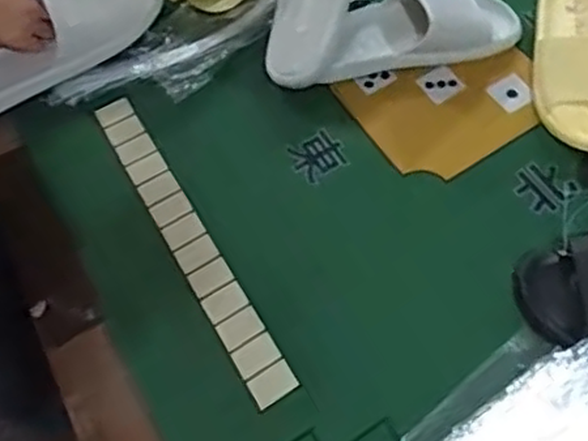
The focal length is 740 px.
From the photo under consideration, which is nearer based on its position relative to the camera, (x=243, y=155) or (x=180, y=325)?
(x=180, y=325)

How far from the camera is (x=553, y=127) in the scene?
2.476ft

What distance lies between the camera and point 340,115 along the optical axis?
814 millimetres

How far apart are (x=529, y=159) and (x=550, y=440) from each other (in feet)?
0.912

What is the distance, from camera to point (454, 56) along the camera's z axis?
82.1cm

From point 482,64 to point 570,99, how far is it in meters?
0.108

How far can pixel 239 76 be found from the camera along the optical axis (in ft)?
2.767

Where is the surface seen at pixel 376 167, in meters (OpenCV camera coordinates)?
(0.088, -0.057, 0.781)

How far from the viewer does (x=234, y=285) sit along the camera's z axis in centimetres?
73.8

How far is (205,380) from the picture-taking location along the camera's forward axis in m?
0.705

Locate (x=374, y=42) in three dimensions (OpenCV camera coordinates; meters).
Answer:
(0.091, -0.202, 0.818)

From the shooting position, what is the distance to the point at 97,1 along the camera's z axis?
878 mm

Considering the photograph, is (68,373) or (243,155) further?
(243,155)

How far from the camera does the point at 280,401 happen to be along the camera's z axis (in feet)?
2.235

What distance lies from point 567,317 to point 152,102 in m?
0.486

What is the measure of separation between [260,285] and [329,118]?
0.662 ft

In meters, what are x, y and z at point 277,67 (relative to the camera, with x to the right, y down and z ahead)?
(-0.018, -0.172, 0.818)

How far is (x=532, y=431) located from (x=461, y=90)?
37.3 cm

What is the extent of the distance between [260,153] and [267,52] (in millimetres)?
124

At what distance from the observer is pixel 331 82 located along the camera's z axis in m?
0.821
